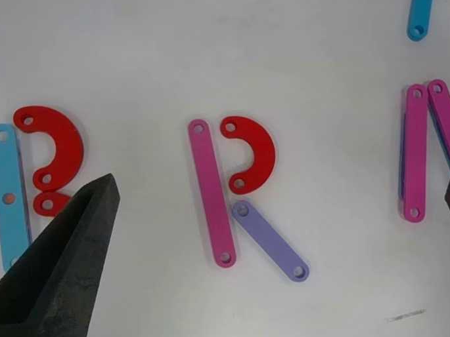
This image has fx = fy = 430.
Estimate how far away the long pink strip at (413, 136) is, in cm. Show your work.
Real size ≈ 13.0 cm
Opposite edges: (412, 221), (415, 84)
Size in the image = √((415 - 412)² + (221 - 84)²) = 137 px
Distance from the camera = focal length · real size / size in the image = 430 · 13.0 / 137 = 40.8 cm
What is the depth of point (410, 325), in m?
0.376
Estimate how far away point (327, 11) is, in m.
0.405
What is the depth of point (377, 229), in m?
0.383
